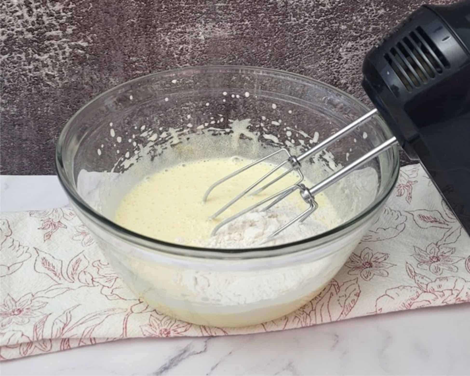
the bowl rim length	212 mm.
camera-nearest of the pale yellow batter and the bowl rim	The bowl rim.
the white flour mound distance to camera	636 mm.
